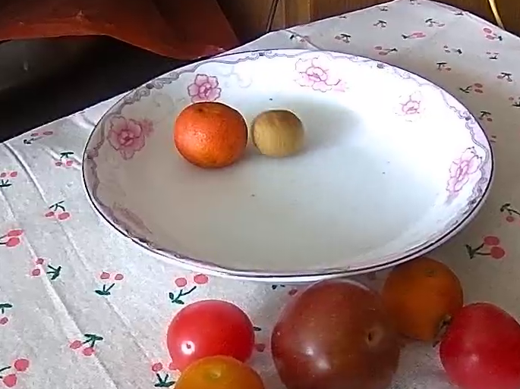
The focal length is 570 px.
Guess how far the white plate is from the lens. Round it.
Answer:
0.26 m
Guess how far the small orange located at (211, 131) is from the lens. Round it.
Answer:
0.25 m
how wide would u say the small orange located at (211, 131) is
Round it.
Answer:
0.03 m
